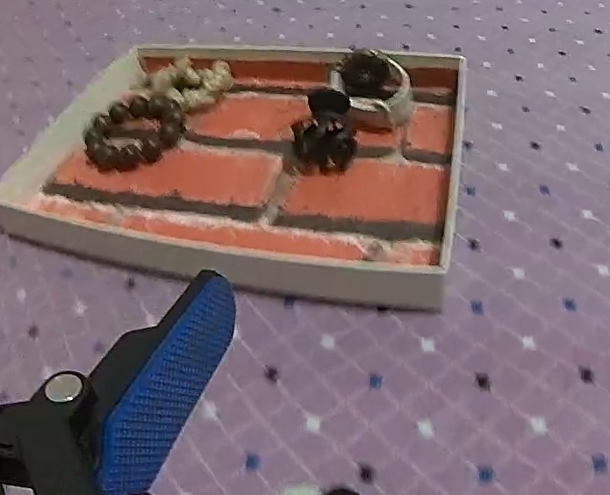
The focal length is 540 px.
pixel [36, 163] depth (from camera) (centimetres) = 41.2
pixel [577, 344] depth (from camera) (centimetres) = 26.3
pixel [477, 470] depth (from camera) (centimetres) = 22.9
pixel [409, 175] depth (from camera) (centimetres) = 38.0
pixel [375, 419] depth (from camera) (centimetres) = 25.7
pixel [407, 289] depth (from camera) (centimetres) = 28.8
